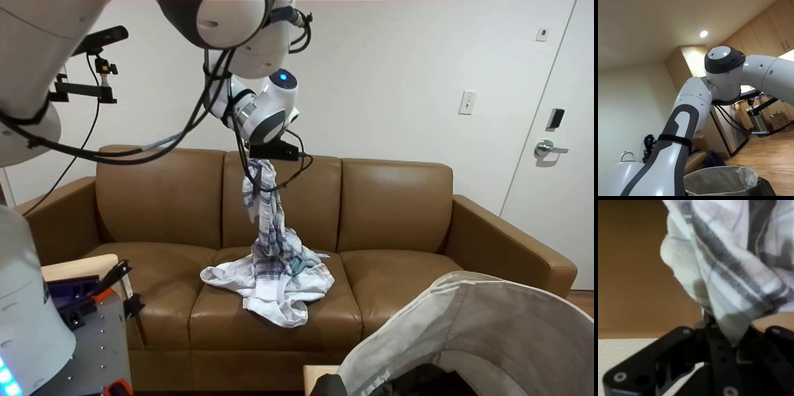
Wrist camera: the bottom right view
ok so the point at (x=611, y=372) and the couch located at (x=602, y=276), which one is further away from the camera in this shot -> Measured from the camera, the farther of the point at (x=611, y=372) and the couch located at (x=602, y=276) is the couch located at (x=602, y=276).
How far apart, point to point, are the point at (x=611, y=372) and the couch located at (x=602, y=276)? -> The 3D distance between the point at (x=611, y=372) and the couch located at (x=602, y=276) comes to 54.9 cm.
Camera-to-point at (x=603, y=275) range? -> The depth at the point at (x=603, y=275) is 57.1 cm.
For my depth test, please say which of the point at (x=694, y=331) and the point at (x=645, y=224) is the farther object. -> Measured from the camera, the farther of the point at (x=694, y=331) and the point at (x=645, y=224) is the point at (x=645, y=224).
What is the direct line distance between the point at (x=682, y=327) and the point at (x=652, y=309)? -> The direct distance between the point at (x=682, y=327) and the point at (x=652, y=309) works out to 47.9 cm.
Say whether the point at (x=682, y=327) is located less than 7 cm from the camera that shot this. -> No.
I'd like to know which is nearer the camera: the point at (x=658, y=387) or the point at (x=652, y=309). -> Checking the point at (x=658, y=387) against the point at (x=652, y=309), the one with less depth is the point at (x=658, y=387).
